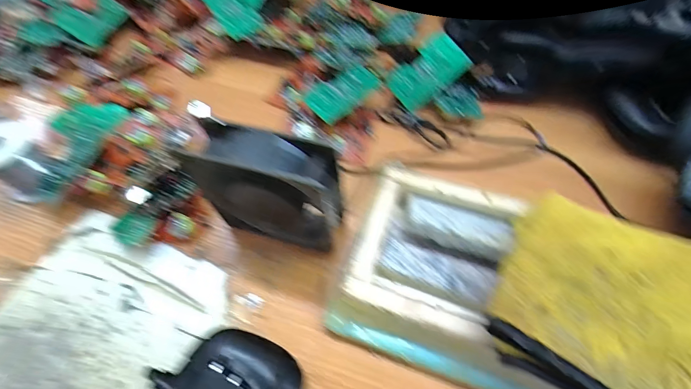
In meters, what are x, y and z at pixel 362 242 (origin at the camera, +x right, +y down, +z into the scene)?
(0.015, 0.041, 0.279)

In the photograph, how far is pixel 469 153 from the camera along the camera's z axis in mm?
378

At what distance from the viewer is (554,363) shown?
20.8 centimetres

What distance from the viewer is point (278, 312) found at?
288 millimetres

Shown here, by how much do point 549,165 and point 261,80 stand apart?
0.374 m

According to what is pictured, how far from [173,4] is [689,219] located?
2.322 ft

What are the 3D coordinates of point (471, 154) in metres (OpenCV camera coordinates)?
(0.147, -0.046, 0.378)

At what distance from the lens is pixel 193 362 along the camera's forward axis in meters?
0.254

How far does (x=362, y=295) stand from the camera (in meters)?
0.250

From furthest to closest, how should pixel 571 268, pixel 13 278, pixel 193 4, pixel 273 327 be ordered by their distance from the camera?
1. pixel 193 4
2. pixel 13 278
3. pixel 273 327
4. pixel 571 268

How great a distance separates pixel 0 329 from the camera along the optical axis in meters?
0.284

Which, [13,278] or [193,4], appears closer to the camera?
[13,278]

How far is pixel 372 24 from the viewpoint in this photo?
0.479m

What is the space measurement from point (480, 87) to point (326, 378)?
382 millimetres

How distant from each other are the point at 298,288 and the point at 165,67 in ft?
1.273

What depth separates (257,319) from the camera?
0.284 meters

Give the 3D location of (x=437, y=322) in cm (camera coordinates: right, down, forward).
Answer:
(6.8, 9.6, 24.2)

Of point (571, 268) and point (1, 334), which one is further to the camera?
point (1, 334)

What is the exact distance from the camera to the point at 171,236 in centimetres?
31.7

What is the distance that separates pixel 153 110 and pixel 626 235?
0.498 m

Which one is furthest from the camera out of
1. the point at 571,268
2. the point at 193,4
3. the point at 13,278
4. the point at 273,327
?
the point at 193,4

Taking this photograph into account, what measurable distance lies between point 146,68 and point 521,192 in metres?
0.513

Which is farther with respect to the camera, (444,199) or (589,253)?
(444,199)
